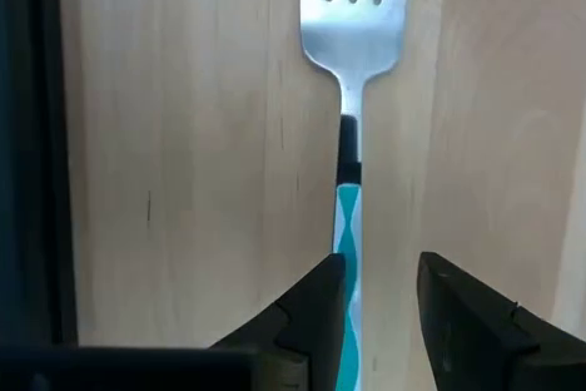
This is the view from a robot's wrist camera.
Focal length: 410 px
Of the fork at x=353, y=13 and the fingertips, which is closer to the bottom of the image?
the fingertips
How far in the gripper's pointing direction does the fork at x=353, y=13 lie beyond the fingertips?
1.7 centimeters
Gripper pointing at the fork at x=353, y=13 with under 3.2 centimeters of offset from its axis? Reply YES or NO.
NO
